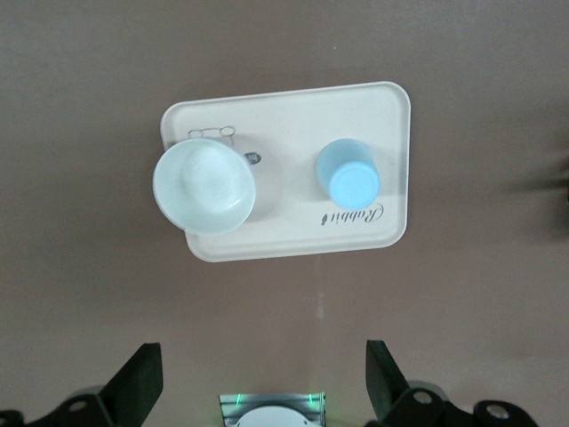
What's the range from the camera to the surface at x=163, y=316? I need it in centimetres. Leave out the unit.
54.8
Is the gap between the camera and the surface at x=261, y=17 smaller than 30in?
Yes
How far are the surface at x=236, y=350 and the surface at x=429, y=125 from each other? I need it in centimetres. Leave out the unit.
45.2
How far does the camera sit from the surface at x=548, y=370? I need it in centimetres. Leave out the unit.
59.1
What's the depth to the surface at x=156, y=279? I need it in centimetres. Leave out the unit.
52.1
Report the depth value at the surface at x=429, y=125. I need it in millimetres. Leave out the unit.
431
